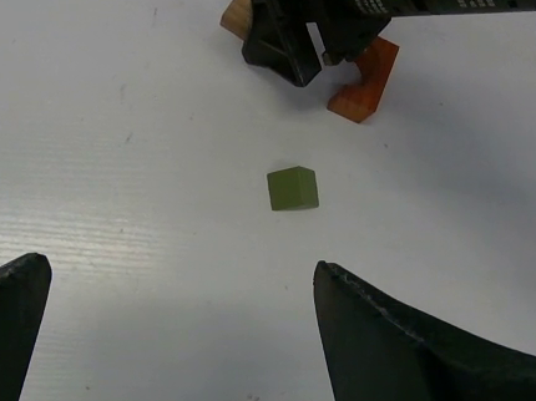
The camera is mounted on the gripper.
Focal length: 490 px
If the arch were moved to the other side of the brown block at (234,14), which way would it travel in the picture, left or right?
left
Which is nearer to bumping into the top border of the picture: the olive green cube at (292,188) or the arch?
the arch
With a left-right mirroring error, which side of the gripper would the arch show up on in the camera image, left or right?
left
